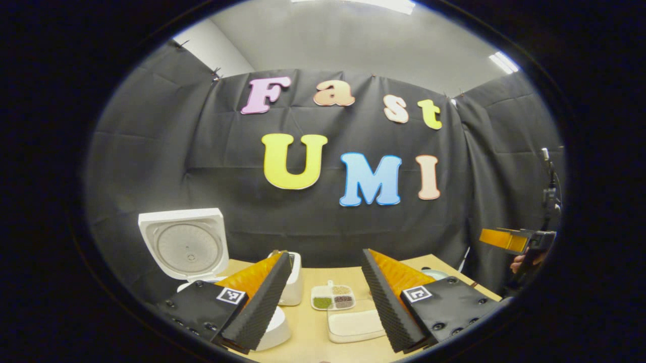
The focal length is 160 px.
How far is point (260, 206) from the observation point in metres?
0.856

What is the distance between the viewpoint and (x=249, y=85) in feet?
2.759

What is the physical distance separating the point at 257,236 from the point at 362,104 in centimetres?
113.5

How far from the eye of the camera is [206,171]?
2.632ft

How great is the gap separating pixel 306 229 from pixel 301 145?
1.782 ft

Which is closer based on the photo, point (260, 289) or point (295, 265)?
point (260, 289)

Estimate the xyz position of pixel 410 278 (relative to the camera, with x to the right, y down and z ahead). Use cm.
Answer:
(6.0, 7.3, 8.2)

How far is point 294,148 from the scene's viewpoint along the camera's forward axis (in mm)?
882

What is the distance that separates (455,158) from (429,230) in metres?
0.613

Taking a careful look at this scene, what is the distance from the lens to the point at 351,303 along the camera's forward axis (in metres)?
0.466

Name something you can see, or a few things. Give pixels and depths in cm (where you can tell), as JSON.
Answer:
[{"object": "plate", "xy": [433, 274]}, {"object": "clear rice box", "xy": [353, 325]}, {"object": "divided dish", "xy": [333, 297], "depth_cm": 51.1}, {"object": "table", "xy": [308, 343]}]

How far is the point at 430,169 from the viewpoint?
90.7 cm

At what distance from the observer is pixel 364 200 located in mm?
902

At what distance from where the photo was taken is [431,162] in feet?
2.978

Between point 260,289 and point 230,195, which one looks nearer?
point 260,289

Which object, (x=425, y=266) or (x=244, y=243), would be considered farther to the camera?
(x=244, y=243)

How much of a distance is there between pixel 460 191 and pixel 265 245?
1332 millimetres

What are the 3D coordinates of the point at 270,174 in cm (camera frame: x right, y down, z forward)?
(-29.5, -6.5, 85.9)
